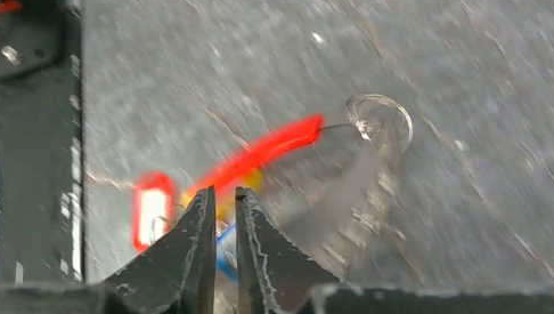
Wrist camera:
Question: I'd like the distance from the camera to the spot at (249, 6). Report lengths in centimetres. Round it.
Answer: Roughly 33 centimetres from the viewpoint.

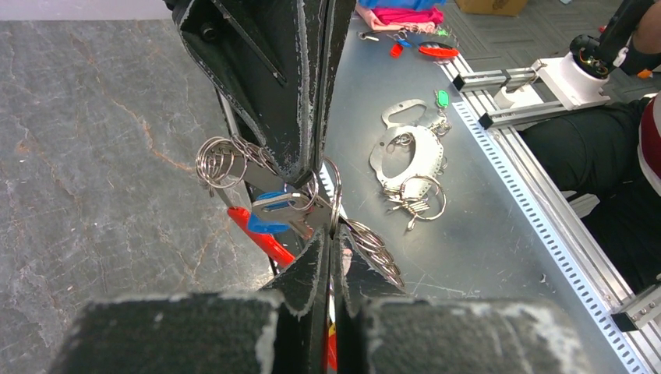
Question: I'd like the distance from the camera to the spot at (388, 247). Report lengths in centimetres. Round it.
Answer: Roughly 51 centimetres from the viewpoint.

